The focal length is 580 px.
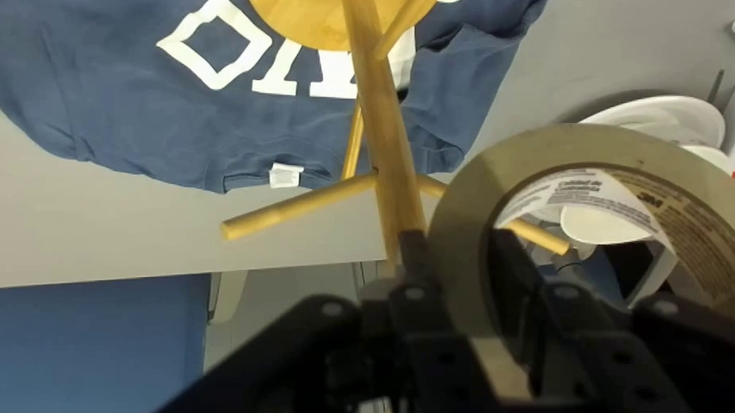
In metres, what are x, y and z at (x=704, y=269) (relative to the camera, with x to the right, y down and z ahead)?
(0.101, 0.019, 0.179)

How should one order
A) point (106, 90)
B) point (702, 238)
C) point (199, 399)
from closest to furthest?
point (199, 399)
point (702, 238)
point (106, 90)

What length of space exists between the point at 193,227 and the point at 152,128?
186 mm

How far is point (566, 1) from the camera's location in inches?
19.50

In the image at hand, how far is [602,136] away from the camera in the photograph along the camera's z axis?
0.184 metres

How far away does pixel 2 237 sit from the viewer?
0.666 meters

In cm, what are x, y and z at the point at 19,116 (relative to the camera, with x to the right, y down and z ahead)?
(-31.3, -8.1, 51.1)

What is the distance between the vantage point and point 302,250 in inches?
31.02

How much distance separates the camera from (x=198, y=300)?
36.67 inches

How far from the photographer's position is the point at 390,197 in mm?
285

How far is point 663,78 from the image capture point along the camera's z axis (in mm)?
587

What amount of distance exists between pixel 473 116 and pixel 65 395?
2.358 ft

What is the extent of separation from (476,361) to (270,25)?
0.407m

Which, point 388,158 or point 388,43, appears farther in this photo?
point 388,43

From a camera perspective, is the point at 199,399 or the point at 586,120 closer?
the point at 199,399

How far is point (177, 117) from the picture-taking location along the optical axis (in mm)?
547

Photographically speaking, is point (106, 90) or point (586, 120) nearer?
point (106, 90)

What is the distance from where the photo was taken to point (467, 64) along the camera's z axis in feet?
1.713

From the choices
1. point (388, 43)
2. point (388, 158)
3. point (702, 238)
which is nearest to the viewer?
point (702, 238)

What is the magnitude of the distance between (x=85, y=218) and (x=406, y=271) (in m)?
0.615

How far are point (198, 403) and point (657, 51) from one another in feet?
1.899

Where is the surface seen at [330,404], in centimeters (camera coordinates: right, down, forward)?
(-0.8, 4.1, 12.1)

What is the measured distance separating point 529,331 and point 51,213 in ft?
2.105
